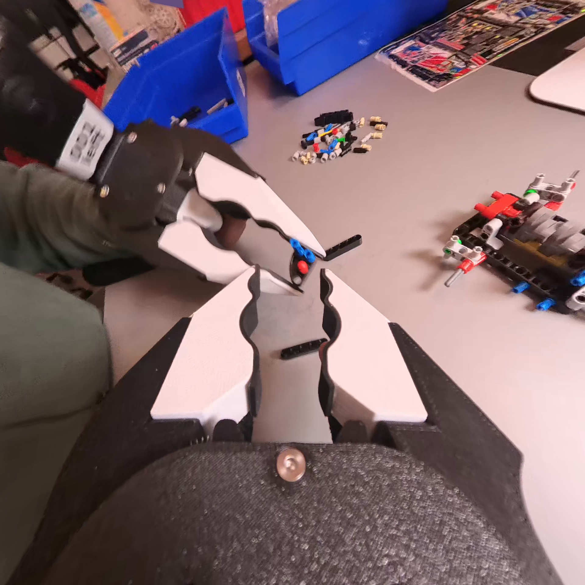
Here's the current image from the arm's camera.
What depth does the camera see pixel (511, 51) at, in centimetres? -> About 29.4 centimetres from the camera.
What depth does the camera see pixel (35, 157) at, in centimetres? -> About 12.5 centimetres from the camera.
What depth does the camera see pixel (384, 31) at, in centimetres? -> About 38.2 centimetres from the camera.
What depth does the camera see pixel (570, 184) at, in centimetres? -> About 16.9 centimetres from the camera.
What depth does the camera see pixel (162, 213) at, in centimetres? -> About 16.5 centimetres from the camera.
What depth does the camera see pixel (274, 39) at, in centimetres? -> About 40.5 centimetres from the camera.
